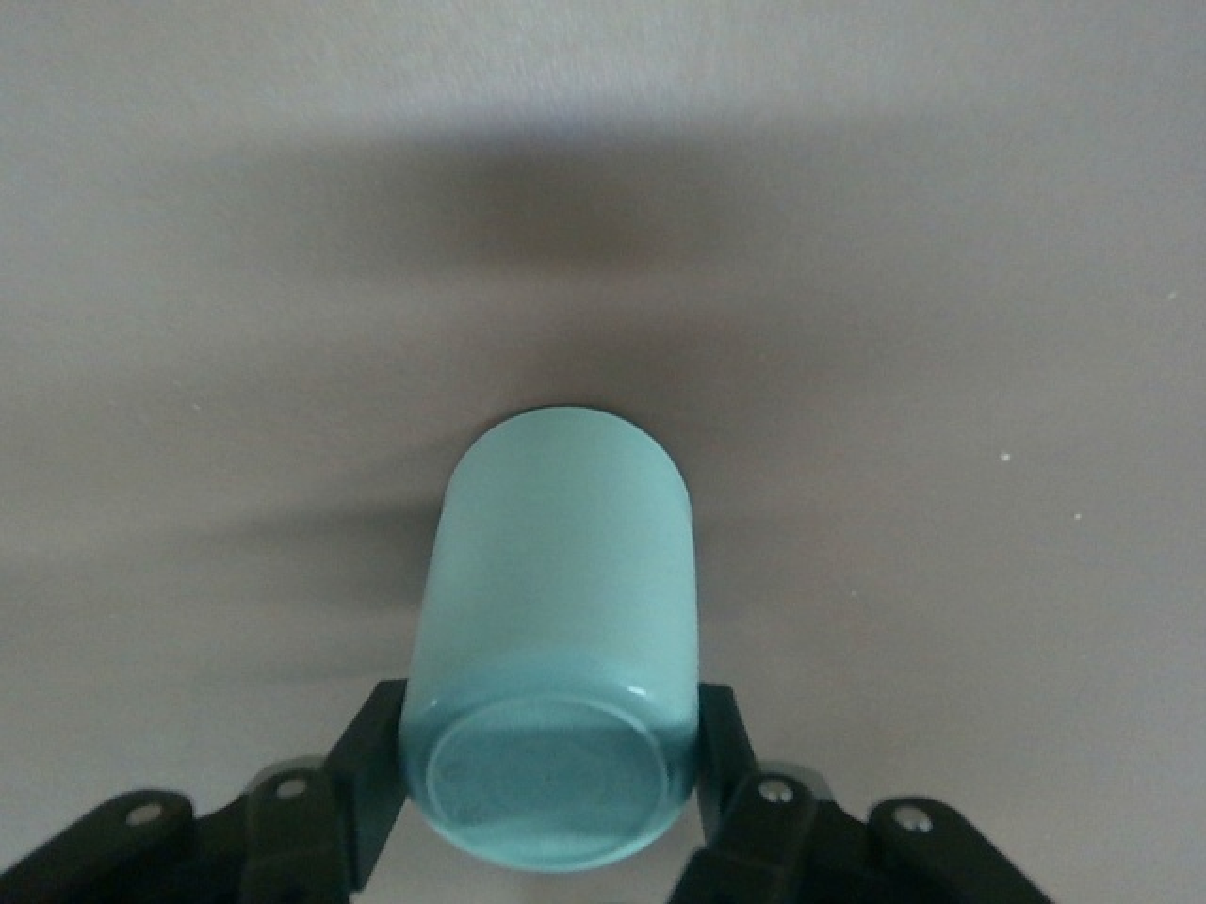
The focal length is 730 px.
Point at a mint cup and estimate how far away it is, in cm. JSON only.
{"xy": [551, 710], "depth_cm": 12.4}
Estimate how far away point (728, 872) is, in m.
0.089
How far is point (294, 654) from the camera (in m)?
0.223
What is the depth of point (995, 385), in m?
0.191
